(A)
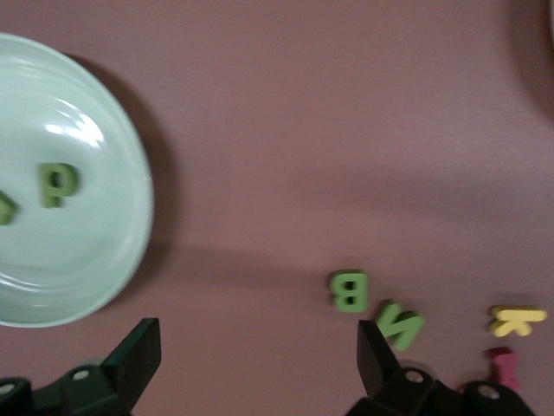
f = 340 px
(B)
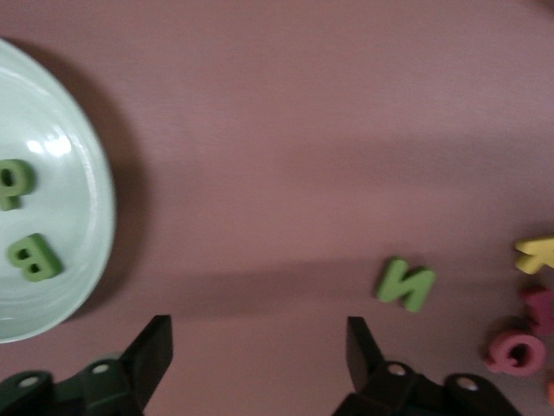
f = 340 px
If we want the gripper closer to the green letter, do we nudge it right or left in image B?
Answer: left
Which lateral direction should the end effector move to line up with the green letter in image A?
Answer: left
